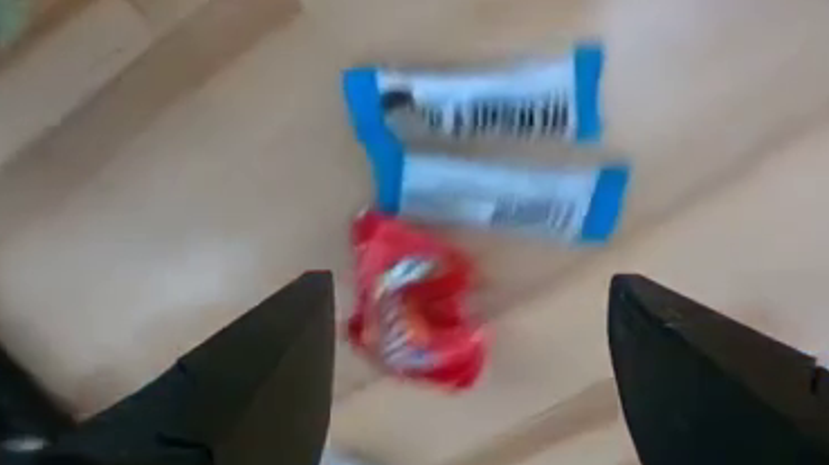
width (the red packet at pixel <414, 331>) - 4.4 centimeters
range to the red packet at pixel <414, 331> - 28.2 centimeters
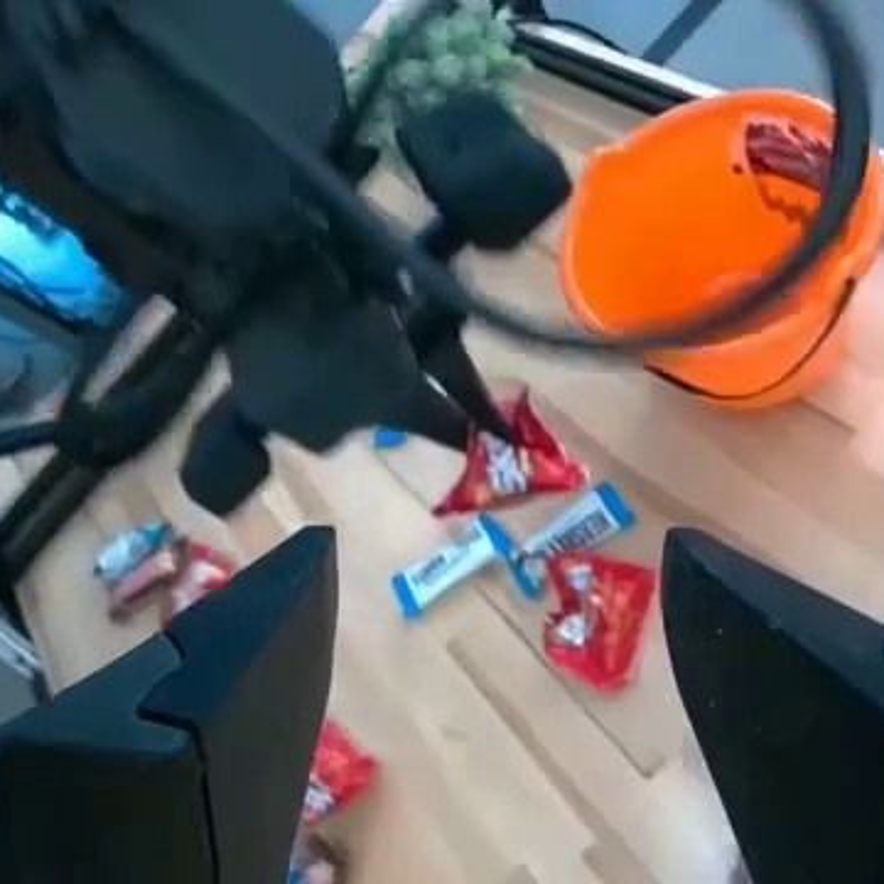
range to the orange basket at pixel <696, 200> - 49.4 centimeters
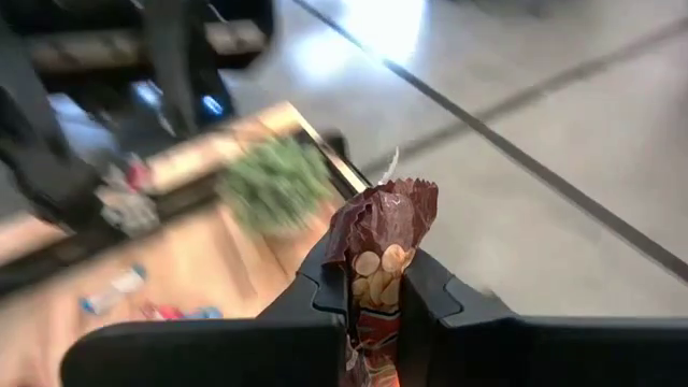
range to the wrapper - 7.5 centimeters
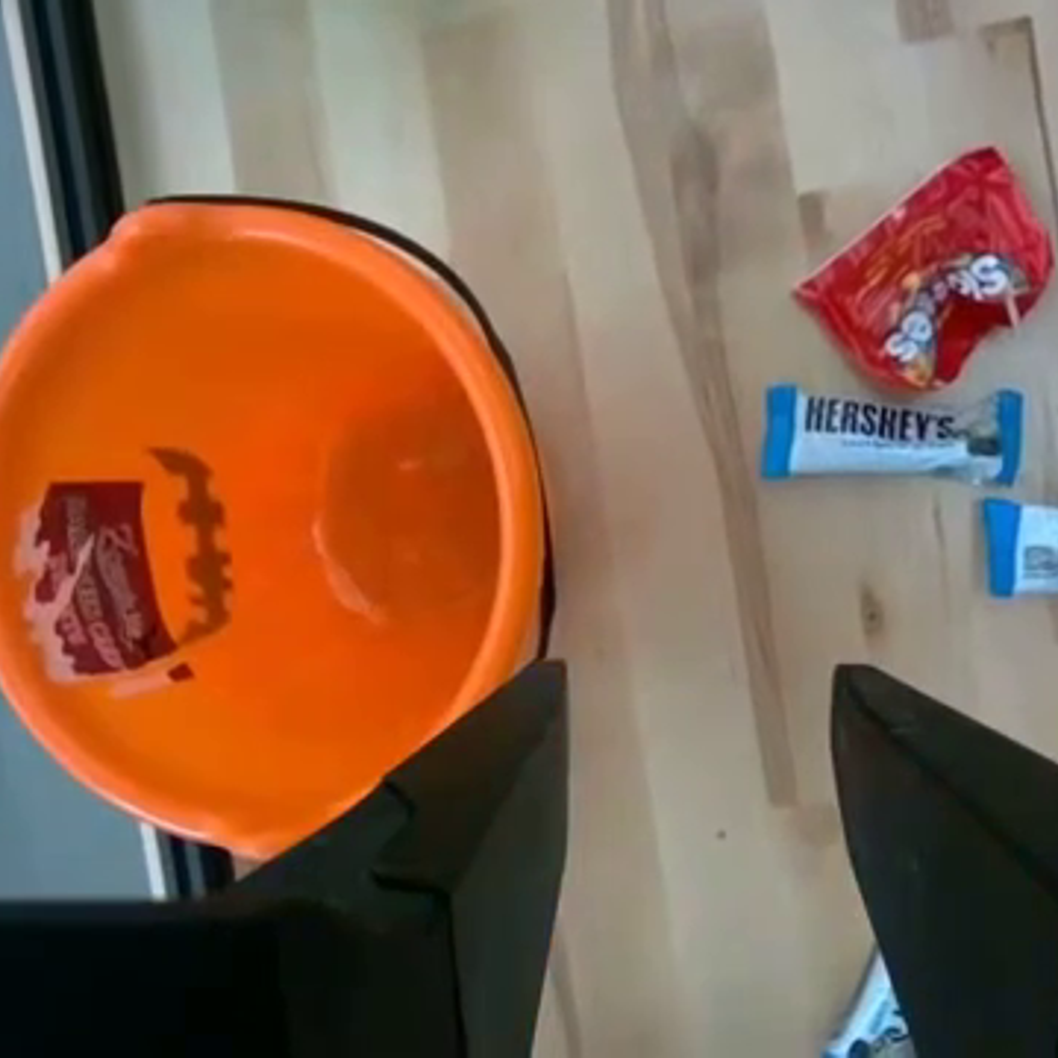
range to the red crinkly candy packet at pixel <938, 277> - 31.8 centimeters
